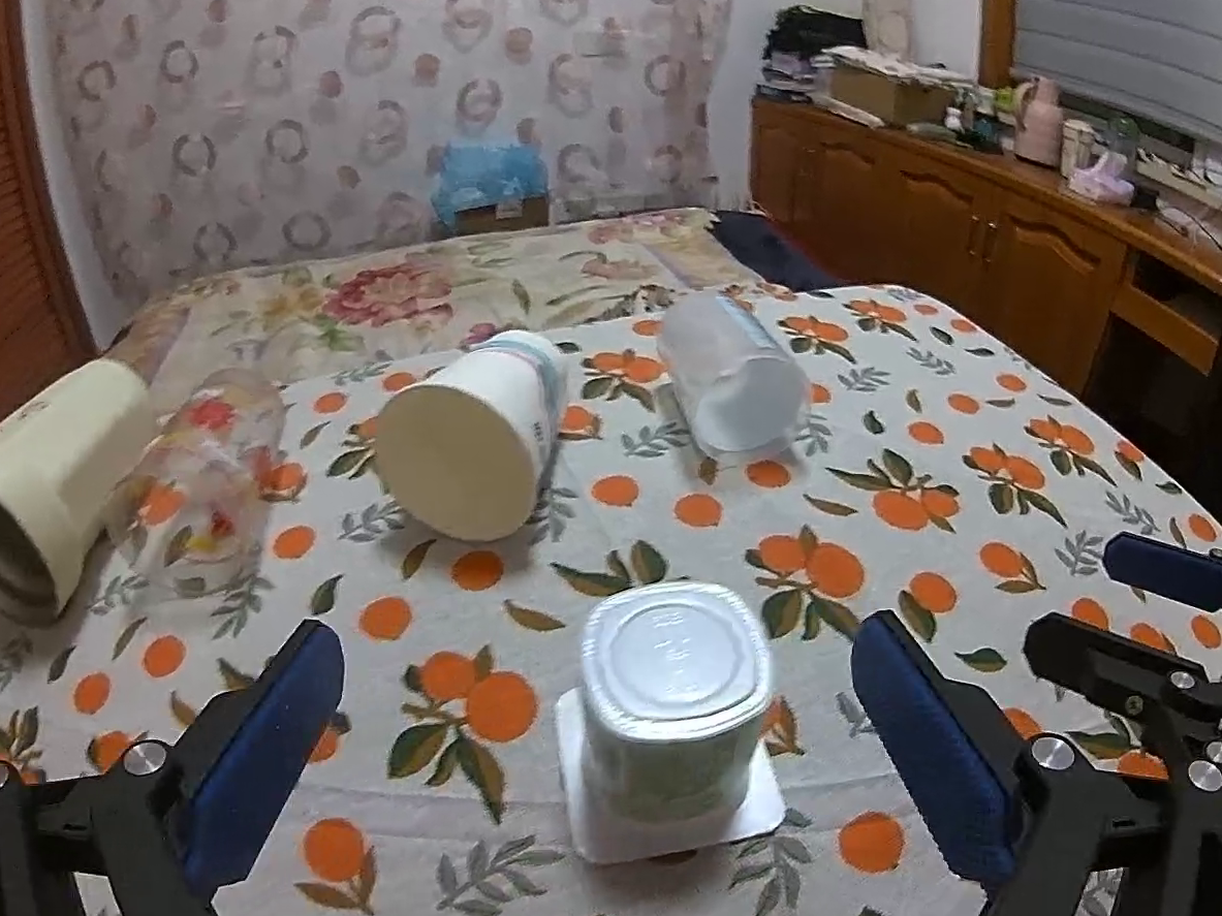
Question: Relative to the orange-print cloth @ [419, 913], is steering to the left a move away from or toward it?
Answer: toward

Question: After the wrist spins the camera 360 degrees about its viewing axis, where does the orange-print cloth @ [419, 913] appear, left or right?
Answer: left

